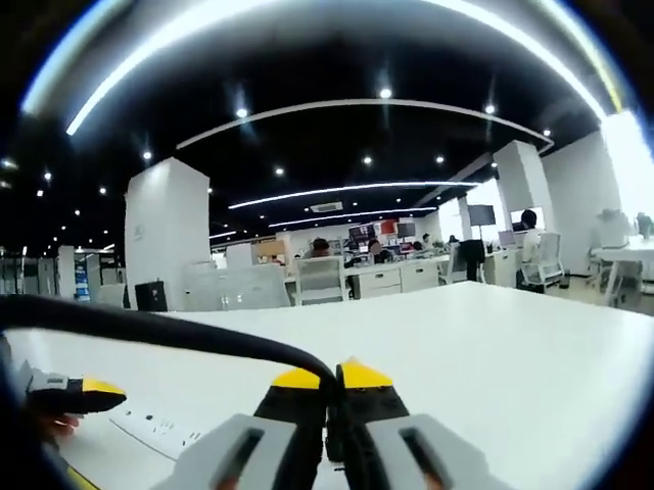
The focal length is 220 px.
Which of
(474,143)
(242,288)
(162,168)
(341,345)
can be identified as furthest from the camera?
(474,143)

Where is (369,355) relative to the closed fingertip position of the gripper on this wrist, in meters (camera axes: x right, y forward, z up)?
(0.047, 0.170, -0.092)

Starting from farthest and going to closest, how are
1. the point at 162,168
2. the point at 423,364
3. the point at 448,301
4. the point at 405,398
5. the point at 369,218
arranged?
1. the point at 369,218
2. the point at 162,168
3. the point at 448,301
4. the point at 423,364
5. the point at 405,398

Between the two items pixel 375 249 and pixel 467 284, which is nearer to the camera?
pixel 467 284

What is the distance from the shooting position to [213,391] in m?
0.210

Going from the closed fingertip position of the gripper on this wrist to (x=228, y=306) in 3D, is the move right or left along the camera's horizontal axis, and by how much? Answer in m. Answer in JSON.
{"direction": "left", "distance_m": 0.457}

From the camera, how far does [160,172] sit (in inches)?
79.11

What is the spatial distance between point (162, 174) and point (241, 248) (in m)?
1.587

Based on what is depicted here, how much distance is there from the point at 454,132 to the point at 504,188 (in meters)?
1.385

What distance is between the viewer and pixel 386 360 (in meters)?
0.272

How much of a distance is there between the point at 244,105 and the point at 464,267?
3151mm

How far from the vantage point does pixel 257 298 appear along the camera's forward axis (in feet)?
3.113

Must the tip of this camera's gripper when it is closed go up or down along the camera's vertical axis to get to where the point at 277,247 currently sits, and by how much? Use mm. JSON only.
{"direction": "up", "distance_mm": 189}

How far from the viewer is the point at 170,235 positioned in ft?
6.918

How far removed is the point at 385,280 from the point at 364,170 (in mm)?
3124

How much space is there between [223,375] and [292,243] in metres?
4.780

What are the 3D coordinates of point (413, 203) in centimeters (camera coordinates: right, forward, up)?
(193.2, 466.9, 125.7)

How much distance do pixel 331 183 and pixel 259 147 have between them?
2.061m

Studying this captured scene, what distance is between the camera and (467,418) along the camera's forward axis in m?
0.121

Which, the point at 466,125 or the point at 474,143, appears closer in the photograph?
the point at 466,125

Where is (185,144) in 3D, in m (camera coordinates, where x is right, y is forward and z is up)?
(-1.946, 2.132, 1.526)

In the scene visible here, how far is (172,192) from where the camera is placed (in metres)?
2.115

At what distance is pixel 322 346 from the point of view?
358 millimetres

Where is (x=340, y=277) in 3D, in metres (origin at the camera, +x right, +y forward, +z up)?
(0.097, 1.982, -0.180)

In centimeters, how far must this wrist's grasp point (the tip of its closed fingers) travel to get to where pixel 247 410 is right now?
15.6

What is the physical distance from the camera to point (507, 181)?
273.2 cm

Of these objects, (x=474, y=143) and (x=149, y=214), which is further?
(x=474, y=143)
